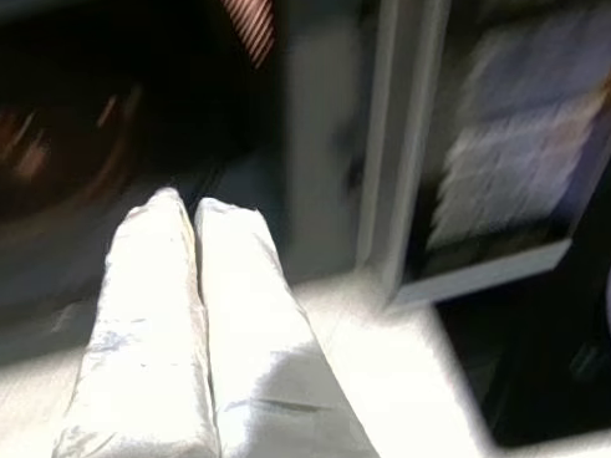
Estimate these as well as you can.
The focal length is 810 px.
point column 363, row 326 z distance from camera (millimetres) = 494
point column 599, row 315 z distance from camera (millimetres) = 498
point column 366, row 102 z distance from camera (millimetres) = 397
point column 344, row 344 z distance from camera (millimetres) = 487
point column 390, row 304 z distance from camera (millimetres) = 491
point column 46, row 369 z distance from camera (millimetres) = 468
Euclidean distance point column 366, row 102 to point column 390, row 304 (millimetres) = 140
